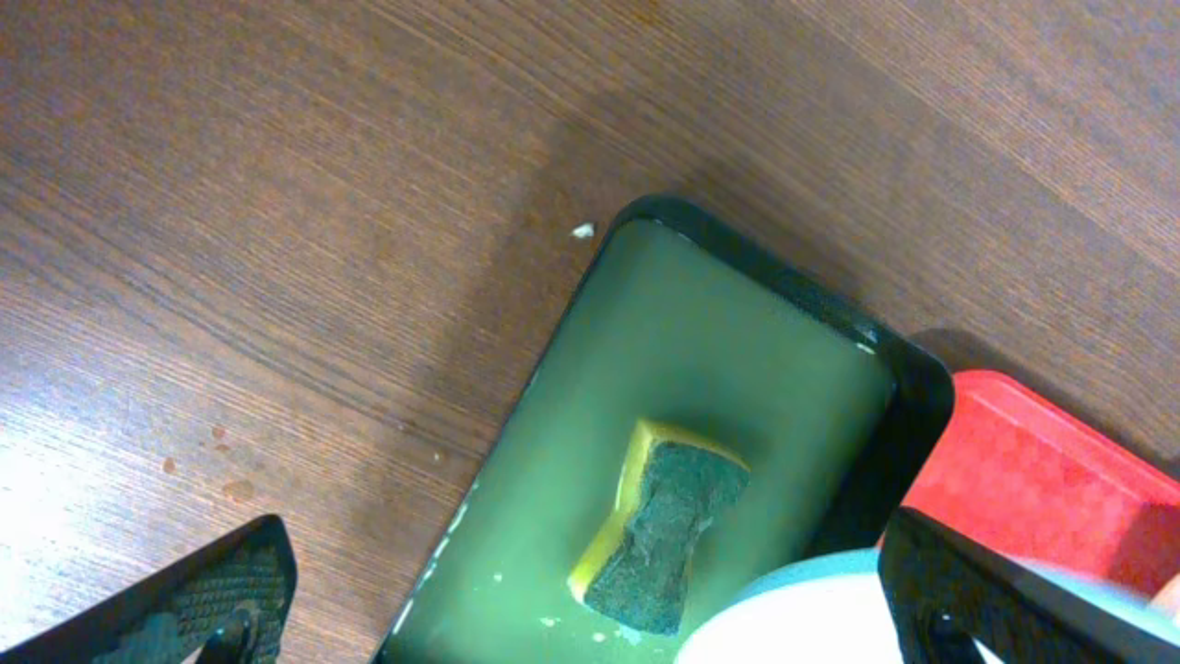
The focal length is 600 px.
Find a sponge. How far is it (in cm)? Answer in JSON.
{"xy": [686, 478], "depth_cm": 27.9}
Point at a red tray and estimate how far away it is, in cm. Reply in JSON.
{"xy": [1029, 482], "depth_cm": 34.3}
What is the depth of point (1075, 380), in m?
0.342
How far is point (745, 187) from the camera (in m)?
0.295
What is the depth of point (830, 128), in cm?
29.9
